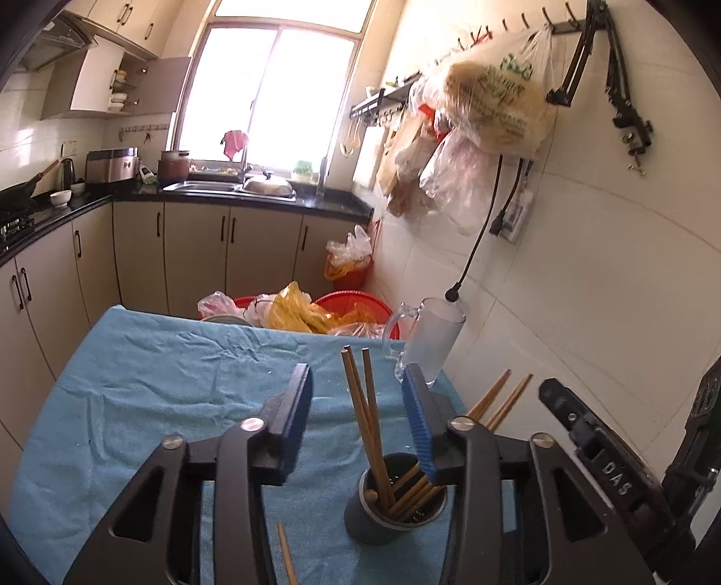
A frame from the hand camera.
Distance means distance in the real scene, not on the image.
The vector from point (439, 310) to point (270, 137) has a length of 1726mm.
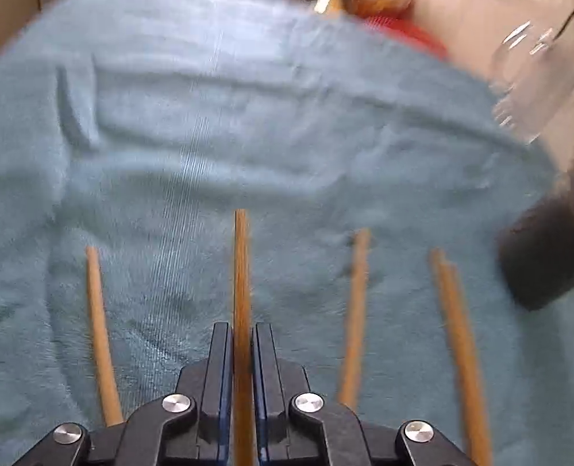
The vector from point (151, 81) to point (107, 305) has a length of 179mm.
